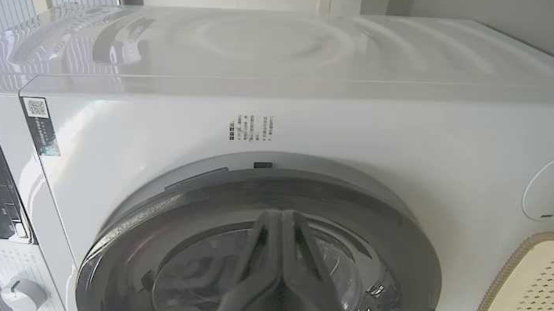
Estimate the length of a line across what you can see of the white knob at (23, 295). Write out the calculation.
Real size ≈ 5.4 cm
Edge pixels: (10, 281), (37, 309)
Size in the image = √((37 - 10)² + (309 - 281)²) = 39 px
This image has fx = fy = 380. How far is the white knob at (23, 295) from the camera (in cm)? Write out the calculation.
Depth = focal length · real size / size in the image = 380 · 5.4 / 39 = 52.6 cm
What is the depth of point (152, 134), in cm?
40.8
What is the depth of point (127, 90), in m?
0.388
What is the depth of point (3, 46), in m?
0.481
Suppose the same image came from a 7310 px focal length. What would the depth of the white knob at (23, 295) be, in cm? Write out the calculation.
Depth = focal length · real size / size in the image = 7310 · 5.4 / 39 = 1012.2 cm
